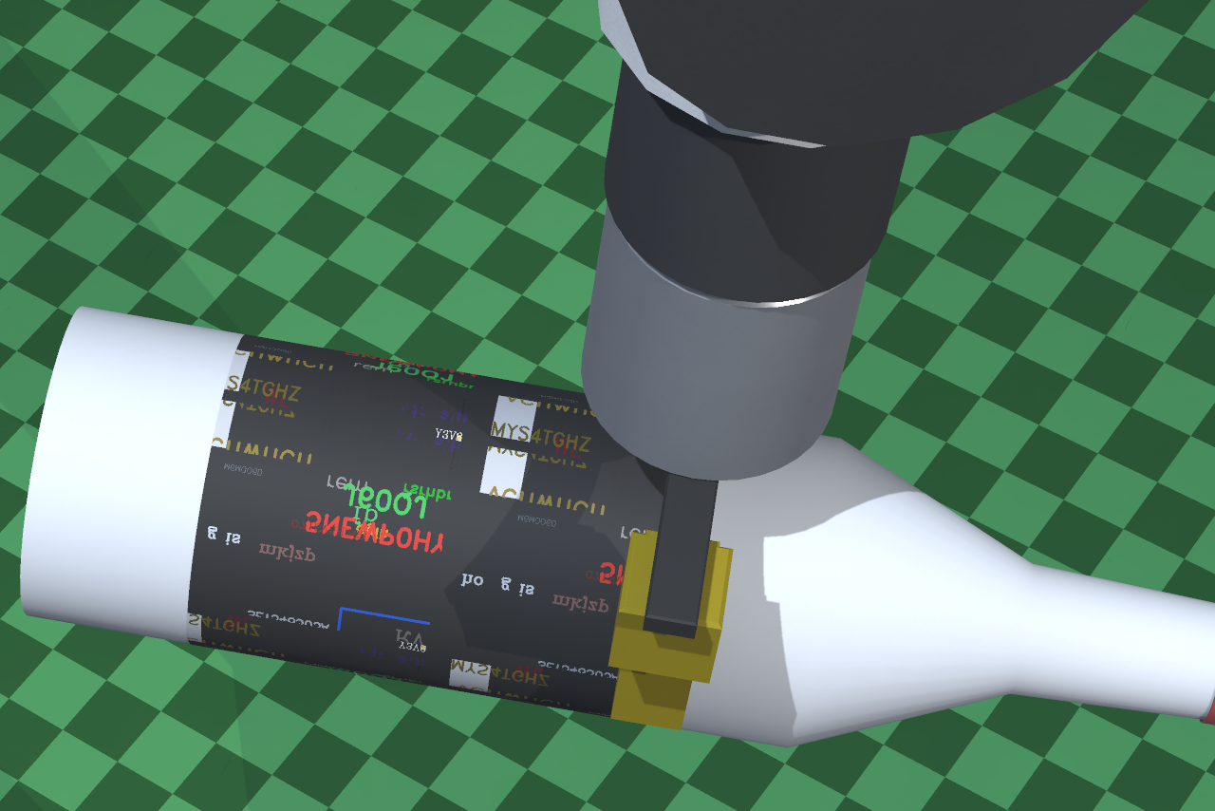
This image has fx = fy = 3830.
From where the picture was taken, the spot at (x=178, y=488) is about 89 cm away.
Seen from the camera, the spot at (x=77, y=346) lies at a depth of 90 cm.
The camera is separated from the spot at (x=929, y=724) by 231 cm.
The depth at the spot at (x=645, y=713) is 88 cm.
Judging by eye, the spot at (x=1102, y=60) is 263 cm from the camera.
Measured in 3D, the distance from the spot at (x=1102, y=60) to the spot at (x=860, y=408) is 34 cm.
Along the camera's viewing axis, the spot at (x=1009, y=806) is 227 cm out.
